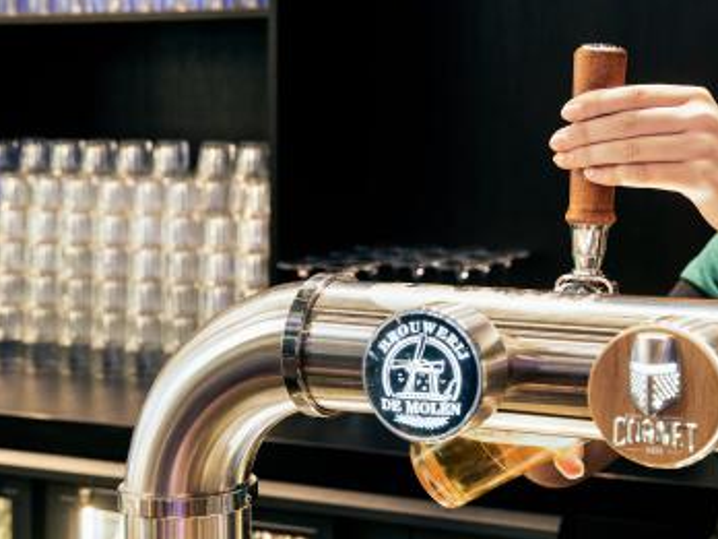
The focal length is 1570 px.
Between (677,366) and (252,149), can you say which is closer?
(677,366)

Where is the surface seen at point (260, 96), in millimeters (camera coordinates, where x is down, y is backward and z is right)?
(-398, -3633, -225)

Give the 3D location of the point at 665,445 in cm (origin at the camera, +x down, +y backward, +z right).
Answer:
(8, -70, 14)

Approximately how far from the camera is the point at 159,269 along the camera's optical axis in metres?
3.34

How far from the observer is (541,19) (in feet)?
10.8

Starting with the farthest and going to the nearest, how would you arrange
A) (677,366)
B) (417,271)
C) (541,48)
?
1. (541,48)
2. (417,271)
3. (677,366)

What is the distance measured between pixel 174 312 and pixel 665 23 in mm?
1179

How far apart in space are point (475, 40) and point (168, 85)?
2.59 feet

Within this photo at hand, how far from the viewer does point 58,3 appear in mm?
3428

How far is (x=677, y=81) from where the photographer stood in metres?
3.14

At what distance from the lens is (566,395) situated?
76 cm

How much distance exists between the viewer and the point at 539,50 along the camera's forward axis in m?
3.29

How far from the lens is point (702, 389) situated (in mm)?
695

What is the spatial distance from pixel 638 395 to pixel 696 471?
5.93ft

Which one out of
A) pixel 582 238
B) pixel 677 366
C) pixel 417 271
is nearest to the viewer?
pixel 677 366

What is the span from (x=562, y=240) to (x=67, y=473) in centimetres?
114

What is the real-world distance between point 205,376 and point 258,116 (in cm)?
278

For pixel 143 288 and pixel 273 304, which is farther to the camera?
pixel 143 288

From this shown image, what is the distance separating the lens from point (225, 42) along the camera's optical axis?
144 inches

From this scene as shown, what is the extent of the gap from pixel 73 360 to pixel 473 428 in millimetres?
2731

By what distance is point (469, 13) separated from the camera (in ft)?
11.0

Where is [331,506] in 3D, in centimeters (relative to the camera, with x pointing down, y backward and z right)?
(40, -260, -5)

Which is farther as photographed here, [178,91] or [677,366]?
[178,91]
